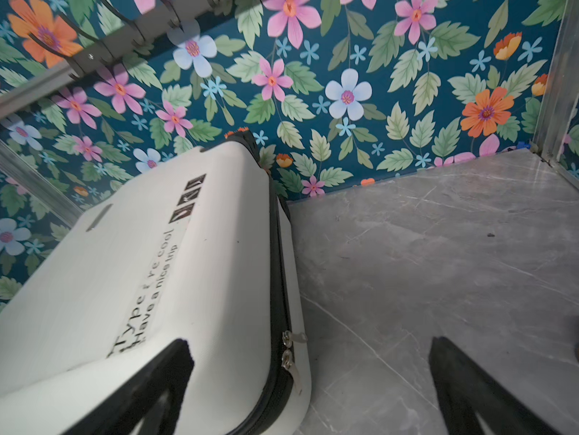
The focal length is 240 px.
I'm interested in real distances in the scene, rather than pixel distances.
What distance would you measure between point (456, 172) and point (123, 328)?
1.786 ft

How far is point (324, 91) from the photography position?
46.3 centimetres

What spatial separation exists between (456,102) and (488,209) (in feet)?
0.651

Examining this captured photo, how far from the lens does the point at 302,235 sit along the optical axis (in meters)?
0.509

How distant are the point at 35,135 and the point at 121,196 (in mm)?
473

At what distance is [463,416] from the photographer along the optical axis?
0.239 feet

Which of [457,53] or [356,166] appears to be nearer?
[457,53]

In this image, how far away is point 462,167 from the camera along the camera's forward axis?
1.487ft

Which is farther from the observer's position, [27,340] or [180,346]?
[27,340]

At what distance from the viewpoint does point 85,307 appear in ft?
0.757

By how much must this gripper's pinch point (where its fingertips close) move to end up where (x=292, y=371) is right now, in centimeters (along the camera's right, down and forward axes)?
(-0.2, 8.4, 13.1)

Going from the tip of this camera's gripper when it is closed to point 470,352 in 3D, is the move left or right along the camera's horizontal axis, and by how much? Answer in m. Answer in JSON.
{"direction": "right", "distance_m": 0.199}

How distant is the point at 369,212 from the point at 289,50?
12.60 inches

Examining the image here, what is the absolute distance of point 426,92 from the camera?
1.407 feet

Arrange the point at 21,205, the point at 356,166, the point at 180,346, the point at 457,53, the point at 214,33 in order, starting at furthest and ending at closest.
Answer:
the point at 21,205
the point at 356,166
the point at 214,33
the point at 457,53
the point at 180,346

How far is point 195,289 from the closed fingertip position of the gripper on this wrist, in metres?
0.123

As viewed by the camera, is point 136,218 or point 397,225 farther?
point 397,225

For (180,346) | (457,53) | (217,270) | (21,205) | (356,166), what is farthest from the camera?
(21,205)

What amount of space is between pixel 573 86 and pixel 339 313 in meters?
0.513

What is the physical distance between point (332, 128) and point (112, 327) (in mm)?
459

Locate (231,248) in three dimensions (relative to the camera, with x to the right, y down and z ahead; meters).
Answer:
(-0.051, 0.026, 0.229)

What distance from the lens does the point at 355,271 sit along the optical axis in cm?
39.9

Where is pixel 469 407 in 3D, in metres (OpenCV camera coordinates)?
(0.052, 0.051, 0.067)

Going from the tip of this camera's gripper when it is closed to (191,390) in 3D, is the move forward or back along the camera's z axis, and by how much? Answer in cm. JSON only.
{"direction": "forward", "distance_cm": 6.4}

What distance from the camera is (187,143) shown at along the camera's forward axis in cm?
59.3

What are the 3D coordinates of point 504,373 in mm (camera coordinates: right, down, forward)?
(226, 153, 240)

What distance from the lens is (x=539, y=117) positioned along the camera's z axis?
1.348 ft
